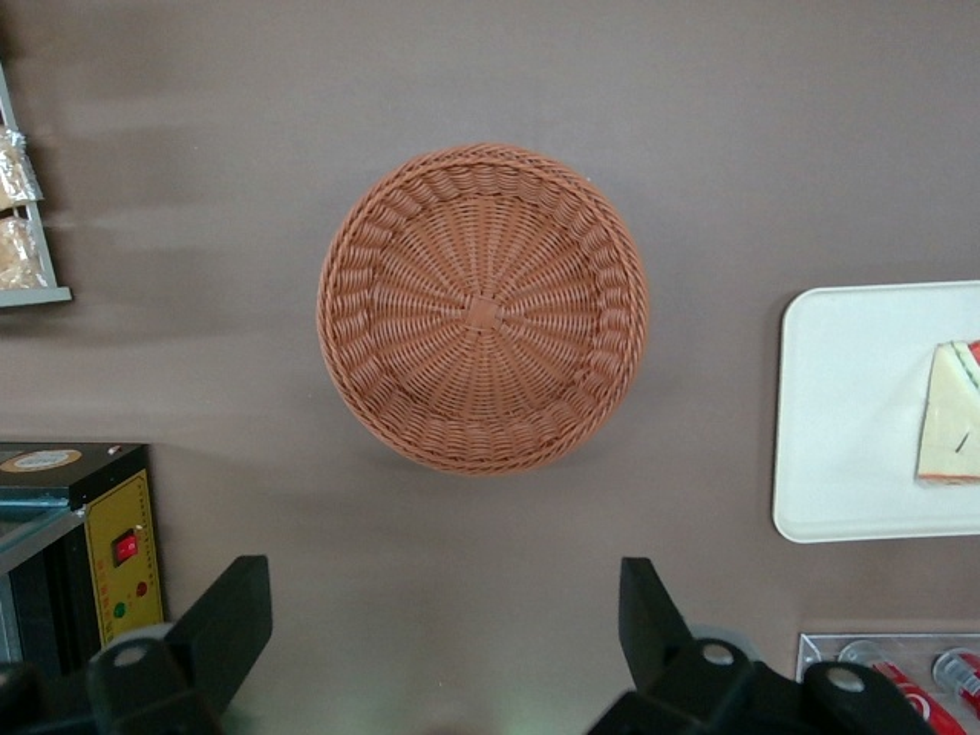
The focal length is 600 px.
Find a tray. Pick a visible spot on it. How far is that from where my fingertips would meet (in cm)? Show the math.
Where the fingertips would meet: pixel (450, 565), depth ≈ 16.3 cm
Tray: pixel (844, 415), depth ≈ 60.1 cm
Ahead = object depth - fingertip depth = 60.1 - 16.3 = 43.8 cm
Right of the fingertips ≈ 36.9 cm
Down from the fingertips ≈ -1.1 cm
Straight-line distance = √(ahead² + right² + down²) = √(43.8² + 36.9² + (-1.1)²) = 57.3 cm
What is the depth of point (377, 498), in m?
0.624
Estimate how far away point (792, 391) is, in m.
0.596
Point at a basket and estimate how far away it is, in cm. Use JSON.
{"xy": [483, 307], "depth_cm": 56.8}
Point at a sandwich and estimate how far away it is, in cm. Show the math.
Location: (948, 418)
Opposite edges: (947, 343), (947, 480)
Span in pixels = 480 - 343 = 137 px
Actual span ≈ 14.3 cm
Distance = focal length × actual span / span in pixels = 600 × 14.3 / 137 = 62.6 cm
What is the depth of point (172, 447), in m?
0.613
